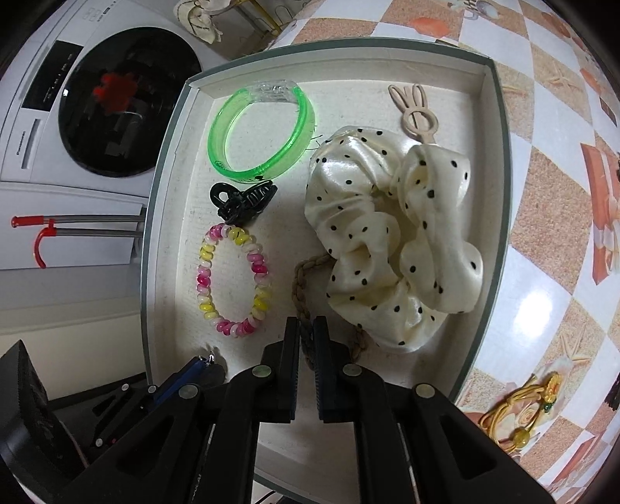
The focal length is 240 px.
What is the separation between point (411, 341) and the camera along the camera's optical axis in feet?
0.273

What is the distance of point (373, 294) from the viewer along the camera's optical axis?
87mm

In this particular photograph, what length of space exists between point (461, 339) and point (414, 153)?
0.259 feet

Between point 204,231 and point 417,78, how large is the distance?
17.8 centimetres

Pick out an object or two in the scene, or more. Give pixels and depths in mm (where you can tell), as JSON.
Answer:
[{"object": "tray", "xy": [500, 232], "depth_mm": 71}, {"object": "braided tie", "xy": [300, 278]}]

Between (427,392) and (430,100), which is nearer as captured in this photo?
(427,392)

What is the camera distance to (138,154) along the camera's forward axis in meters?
0.556

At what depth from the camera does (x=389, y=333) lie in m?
0.084

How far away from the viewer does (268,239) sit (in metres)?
0.141

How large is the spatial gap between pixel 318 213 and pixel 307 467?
191 millimetres

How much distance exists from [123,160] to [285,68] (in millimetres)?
703

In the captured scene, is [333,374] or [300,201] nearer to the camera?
[333,374]

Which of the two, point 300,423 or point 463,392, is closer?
point 463,392

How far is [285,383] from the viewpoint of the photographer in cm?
7.1

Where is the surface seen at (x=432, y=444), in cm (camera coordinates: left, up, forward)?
(-3.2, -4.4, 4.0)

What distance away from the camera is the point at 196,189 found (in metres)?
0.170

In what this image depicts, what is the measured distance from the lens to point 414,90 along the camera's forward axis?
0.100 m

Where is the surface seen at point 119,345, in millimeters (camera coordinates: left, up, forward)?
(517, -227, 495)
